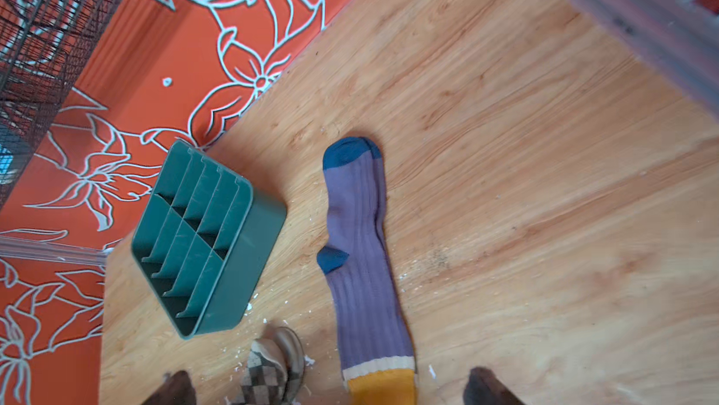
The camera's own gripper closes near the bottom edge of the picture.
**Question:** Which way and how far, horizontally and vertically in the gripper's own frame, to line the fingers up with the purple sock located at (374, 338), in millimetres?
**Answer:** It's 52 millimetres to the right and 184 millimetres down.

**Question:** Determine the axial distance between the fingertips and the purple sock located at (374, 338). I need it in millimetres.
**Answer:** About 182 millimetres along the axis.

